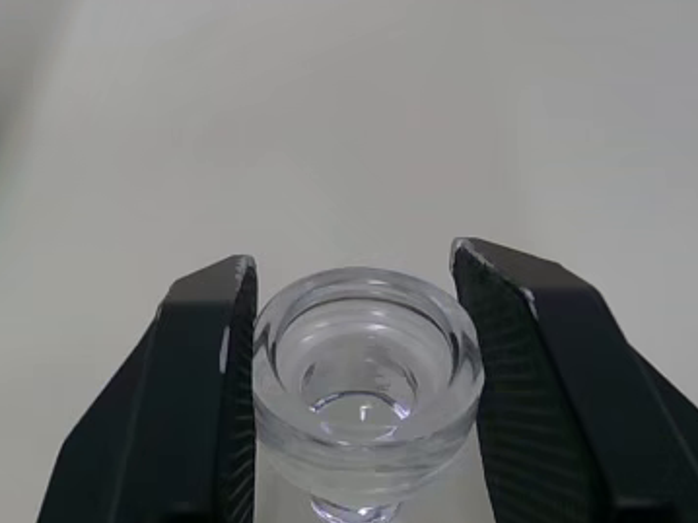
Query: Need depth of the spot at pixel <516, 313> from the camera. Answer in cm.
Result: Roughly 8.0 cm.
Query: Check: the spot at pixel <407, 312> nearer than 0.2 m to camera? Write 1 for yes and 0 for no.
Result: 1
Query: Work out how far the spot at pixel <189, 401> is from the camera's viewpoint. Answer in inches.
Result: Roughly 2.6 in.
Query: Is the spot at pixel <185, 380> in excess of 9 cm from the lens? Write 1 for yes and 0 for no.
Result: 0
